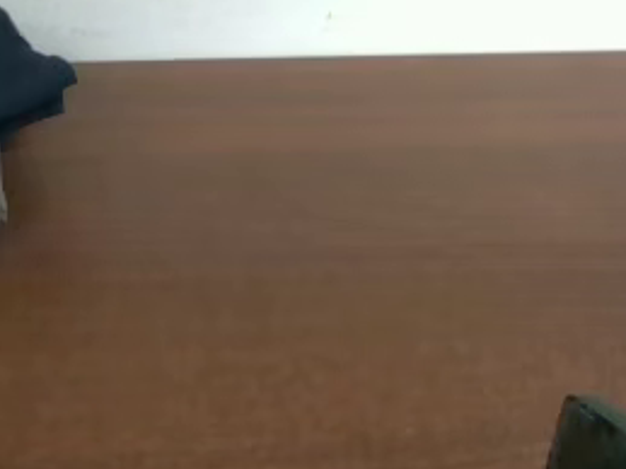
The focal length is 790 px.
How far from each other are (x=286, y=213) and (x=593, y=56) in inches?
13.50

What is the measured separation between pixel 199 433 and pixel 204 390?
23 mm

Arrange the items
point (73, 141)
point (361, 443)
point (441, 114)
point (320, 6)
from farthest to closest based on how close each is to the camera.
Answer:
point (320, 6) > point (441, 114) > point (73, 141) > point (361, 443)

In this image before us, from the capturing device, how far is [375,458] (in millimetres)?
313

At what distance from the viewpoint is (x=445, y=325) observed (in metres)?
0.381

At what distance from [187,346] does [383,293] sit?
0.101 meters

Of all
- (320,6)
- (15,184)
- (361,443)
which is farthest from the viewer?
(320,6)

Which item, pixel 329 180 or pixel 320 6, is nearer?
pixel 329 180

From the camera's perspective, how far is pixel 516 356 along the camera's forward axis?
0.369m

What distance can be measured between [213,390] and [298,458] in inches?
1.83

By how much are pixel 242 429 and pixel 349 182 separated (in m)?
0.198

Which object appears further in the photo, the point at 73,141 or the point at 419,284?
the point at 73,141

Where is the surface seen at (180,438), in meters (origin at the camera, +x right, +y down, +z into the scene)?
(-0.052, 0.079, 0.308)

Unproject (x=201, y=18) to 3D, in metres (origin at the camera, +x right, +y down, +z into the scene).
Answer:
(-0.086, -0.168, 0.594)

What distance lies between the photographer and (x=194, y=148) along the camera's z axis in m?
0.494

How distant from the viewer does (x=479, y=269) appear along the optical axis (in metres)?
0.418

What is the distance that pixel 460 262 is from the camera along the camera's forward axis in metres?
0.420

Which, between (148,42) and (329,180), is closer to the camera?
(329,180)

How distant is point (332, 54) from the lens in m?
0.630

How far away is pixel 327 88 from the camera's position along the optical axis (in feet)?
1.908

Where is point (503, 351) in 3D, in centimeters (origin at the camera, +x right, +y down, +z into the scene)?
(8.1, 5.0, 37.0)

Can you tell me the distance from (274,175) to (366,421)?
19.1 centimetres

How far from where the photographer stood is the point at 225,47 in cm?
61.1
